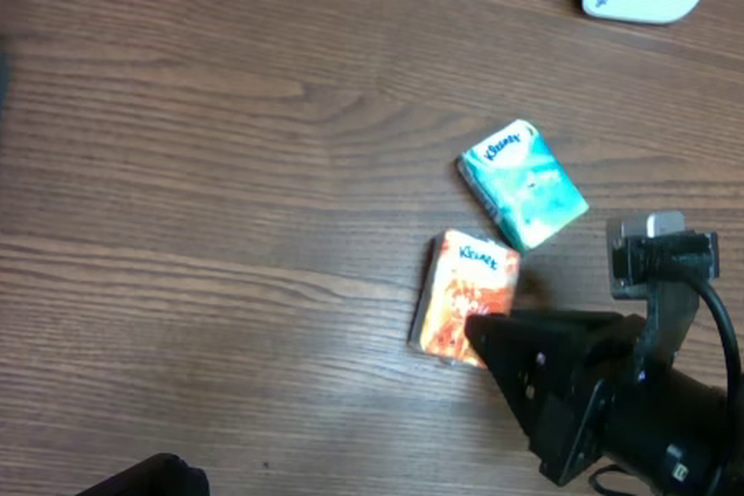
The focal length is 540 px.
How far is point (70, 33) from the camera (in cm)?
31.6
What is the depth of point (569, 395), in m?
0.247
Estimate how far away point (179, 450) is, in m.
0.302
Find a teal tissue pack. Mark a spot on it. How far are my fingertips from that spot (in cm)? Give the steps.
Where the fingertips would meet: pixel (448, 489), depth ≈ 9.5 cm
Teal tissue pack: pixel (511, 171), depth ≈ 33.7 cm
Ahead = object depth − fingertip depth = 33.7 − 9.5 = 24.2 cm
Right of the fingertips ≈ 3.7 cm
Down from the fingertips ≈ -11.4 cm
Total distance = √(ahead² + right² + down²) = √(24.2² + 3.7² + (-11.4)²) = 27.0 cm
